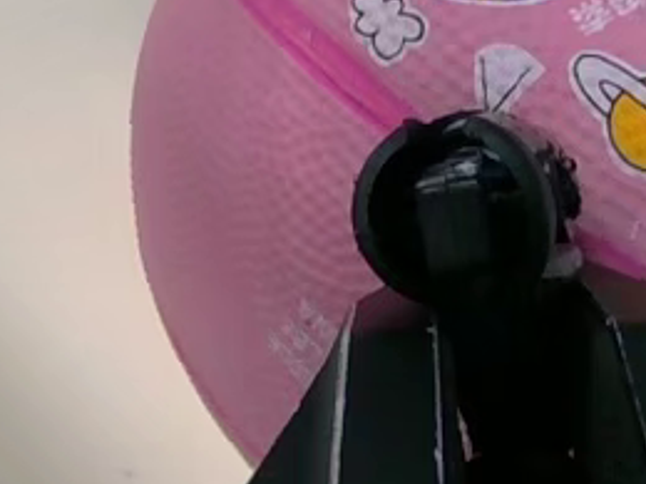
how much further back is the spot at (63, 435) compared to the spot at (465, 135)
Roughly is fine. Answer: 6 inches.
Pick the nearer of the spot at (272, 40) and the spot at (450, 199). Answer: The spot at (450, 199).
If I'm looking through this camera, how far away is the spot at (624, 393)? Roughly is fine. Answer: 3 inches.
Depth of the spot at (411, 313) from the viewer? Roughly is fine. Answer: 3 inches.
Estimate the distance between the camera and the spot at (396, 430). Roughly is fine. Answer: 3 inches.
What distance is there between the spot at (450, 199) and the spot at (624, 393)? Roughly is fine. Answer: 1 inch.
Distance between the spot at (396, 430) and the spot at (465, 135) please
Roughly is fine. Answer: 1 inch.
